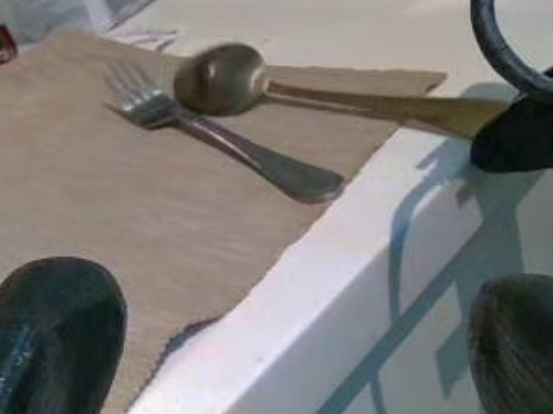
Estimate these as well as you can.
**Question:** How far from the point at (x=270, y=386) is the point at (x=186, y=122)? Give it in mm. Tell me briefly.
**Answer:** ~184 millimeters

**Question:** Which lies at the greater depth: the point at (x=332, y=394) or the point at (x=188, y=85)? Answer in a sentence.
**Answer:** The point at (x=188, y=85) lies farther out.

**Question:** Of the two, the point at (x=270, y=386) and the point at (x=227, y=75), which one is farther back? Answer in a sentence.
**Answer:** That's the point at (x=227, y=75).

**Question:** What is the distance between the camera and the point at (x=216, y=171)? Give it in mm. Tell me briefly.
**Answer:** 348 millimeters from the camera.

